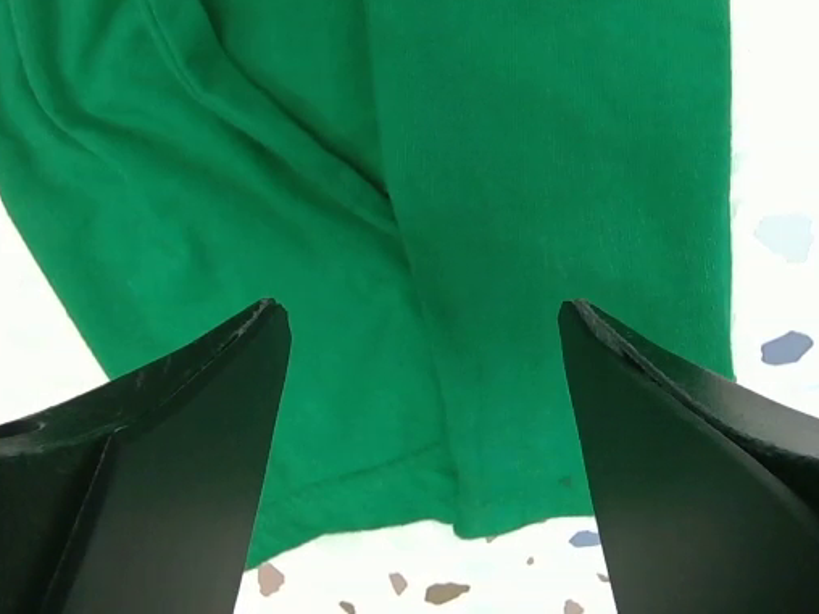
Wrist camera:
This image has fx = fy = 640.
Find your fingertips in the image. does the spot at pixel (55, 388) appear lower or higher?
lower

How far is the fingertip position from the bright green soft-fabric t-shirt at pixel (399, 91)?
0.063 meters

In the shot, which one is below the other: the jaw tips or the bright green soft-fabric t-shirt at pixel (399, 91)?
the jaw tips

